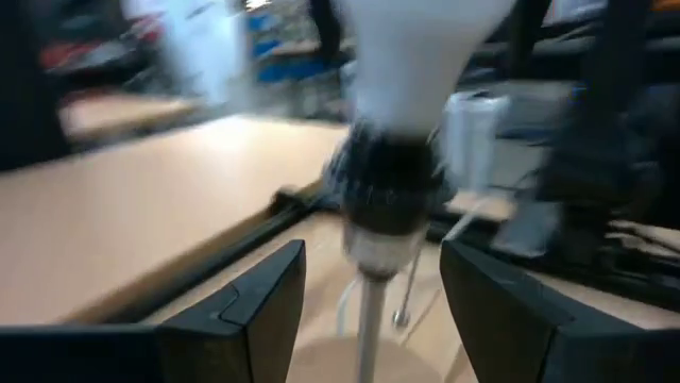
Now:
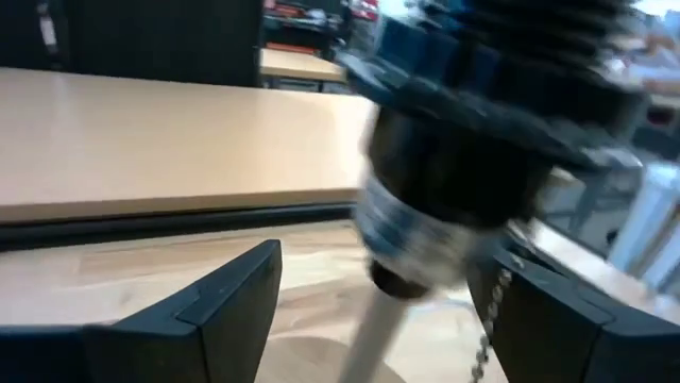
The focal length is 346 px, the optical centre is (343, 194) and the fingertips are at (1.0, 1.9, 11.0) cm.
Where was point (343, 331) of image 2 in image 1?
[315, 331]
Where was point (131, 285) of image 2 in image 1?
out of view
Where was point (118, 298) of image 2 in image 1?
out of view
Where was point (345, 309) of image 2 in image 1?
[309, 311]
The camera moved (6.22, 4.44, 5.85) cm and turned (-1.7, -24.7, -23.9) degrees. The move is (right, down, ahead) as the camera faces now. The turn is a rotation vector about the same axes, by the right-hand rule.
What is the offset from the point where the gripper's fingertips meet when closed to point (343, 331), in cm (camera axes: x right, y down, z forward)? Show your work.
In image 1: (315, 331)
Lens distortion: small
With the camera's turn undone = (315, 331) rotated by (1.7, 24.7, 23.9) degrees = (410, 330)
Shift in x = 410 - 343 = 67 px
Pixels from centre = 410 - 343 = 67 px
Depth = (focal length · move right - pixels from centre · move ahead) / shift = (346 · 6.22 - 67 · 5.85) / 67 = (2152.12 - 391.95) / 67 = 1760.17 / 67 = 26.3 cm
Right of the camera = (x - centre x) · depth / focal length = (343 - 343) · 26.3 / 346 = 0.0 cm
Down from the camera = (y - centre y) · depth / focal length = (331 - 194) · 26.3 / 346 = 10.4 cm
From the fingertips = (right, down, depth) - fingertips = (0.0, 10.4, 26.3) - (1.0, 1.9, 11.0) = (-1.0, 8.5, 15.3) cm
Between the fingers? no
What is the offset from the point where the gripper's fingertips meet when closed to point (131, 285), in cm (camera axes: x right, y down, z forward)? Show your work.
In image 1: out of view, so can't triangulate
Depth by eye ≈ 28.5 cm
Right of the camera ≈ -17.7 cm
Down from the camera ≈ 7.6 cm
From the fingertips = (right, down, depth) - fingertips = (-17.7, 7.6, 28.5) - (1.0, 1.9, 11.0) = (-18.7, 5.7, 17.5) cm
Between the fingers? no
